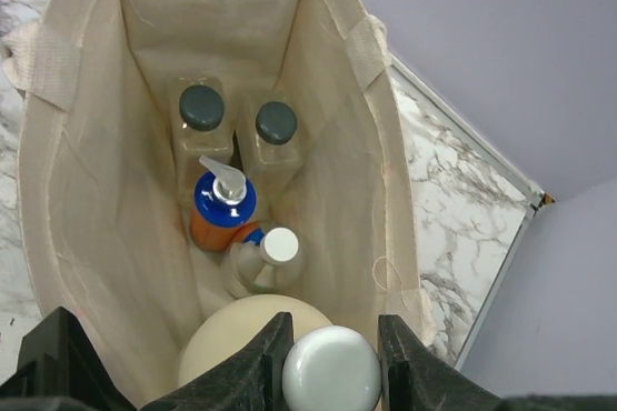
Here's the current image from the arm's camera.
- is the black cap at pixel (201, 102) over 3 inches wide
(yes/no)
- No.
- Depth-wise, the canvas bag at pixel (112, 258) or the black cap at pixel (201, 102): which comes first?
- The canvas bag.
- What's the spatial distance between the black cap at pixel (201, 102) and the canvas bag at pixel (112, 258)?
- Around 14.6 centimeters.
